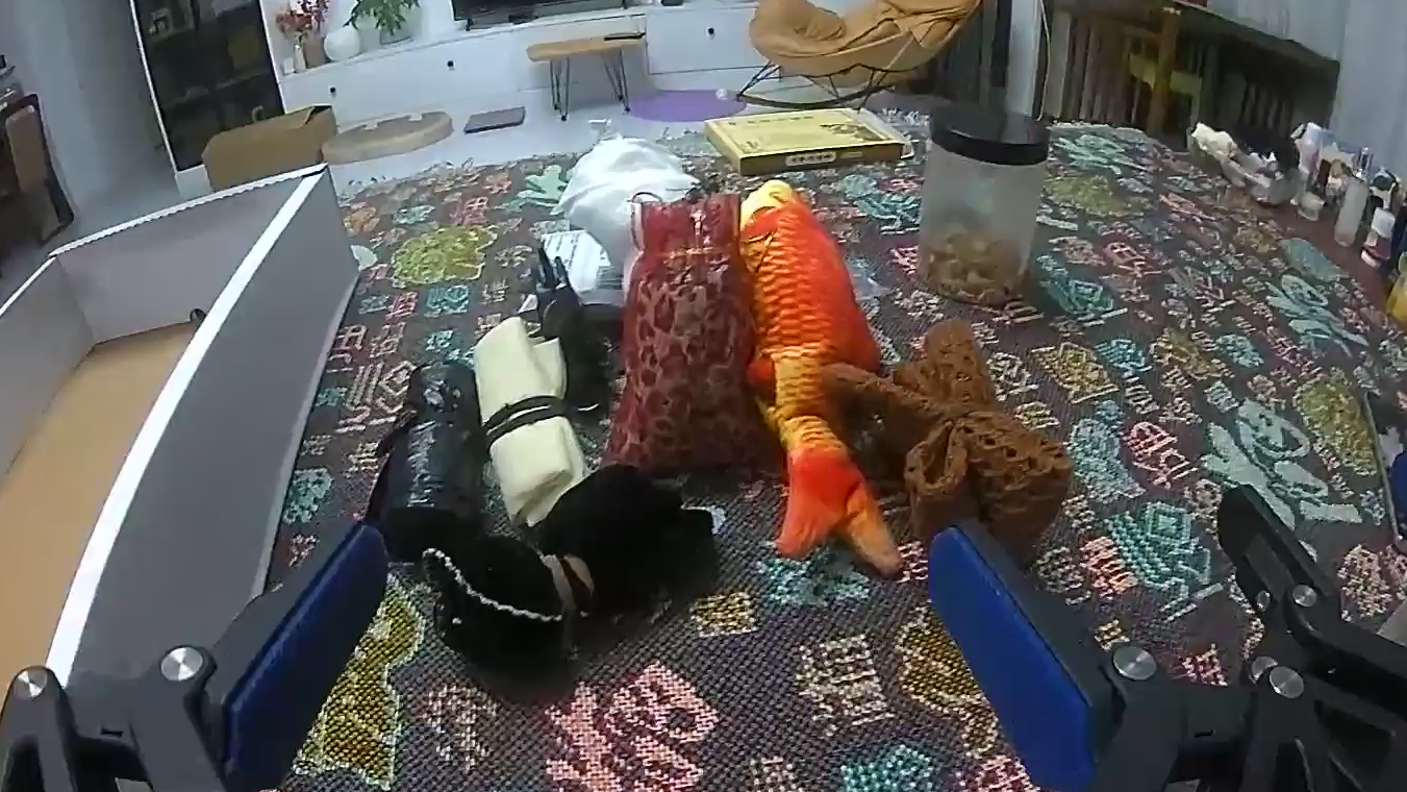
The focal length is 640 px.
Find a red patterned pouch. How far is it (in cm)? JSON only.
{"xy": [687, 411], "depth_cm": 28.1}
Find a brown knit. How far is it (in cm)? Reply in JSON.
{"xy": [936, 420], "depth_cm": 23.4}
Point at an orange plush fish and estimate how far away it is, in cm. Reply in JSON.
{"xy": [809, 321], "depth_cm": 28.9}
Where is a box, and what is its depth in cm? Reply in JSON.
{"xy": [289, 142], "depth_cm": 242.3}
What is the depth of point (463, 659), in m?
0.226
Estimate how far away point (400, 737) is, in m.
0.196
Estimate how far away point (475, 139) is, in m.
2.517
